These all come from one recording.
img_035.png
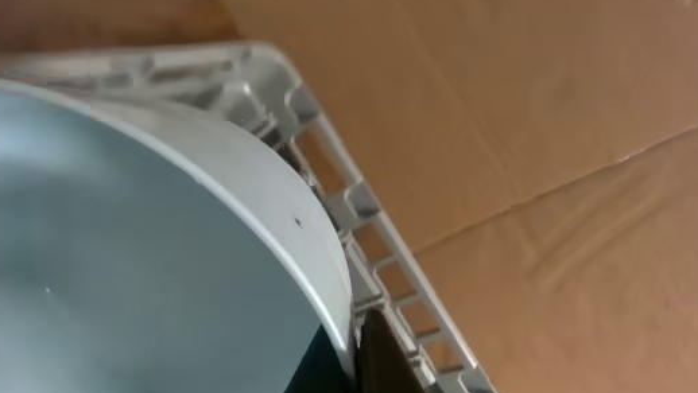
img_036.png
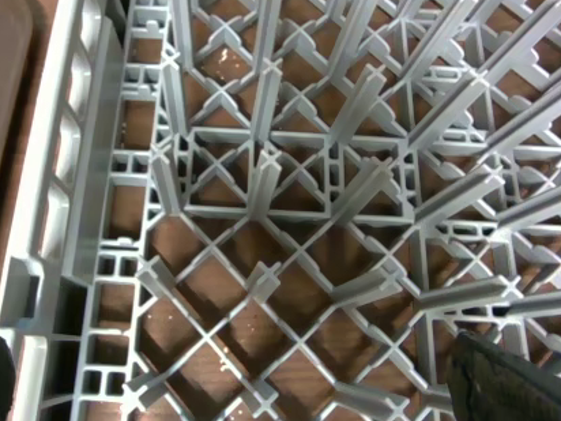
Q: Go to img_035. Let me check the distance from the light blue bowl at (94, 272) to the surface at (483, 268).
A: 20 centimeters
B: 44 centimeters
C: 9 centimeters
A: B
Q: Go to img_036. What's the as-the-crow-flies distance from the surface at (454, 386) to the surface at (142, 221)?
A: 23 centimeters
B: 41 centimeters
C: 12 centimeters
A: A
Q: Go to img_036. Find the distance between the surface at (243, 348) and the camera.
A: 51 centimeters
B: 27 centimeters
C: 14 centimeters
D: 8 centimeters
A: B
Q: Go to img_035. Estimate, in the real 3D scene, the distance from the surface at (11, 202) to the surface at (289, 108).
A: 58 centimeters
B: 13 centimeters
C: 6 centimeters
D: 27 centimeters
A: D
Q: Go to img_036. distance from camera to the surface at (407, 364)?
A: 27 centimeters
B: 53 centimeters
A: A
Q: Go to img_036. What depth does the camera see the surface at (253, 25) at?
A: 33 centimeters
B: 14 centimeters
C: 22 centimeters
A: A
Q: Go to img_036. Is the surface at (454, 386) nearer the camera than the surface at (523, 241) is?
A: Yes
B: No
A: A
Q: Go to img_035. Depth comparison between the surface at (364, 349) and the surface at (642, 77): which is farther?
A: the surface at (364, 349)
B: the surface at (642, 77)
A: B
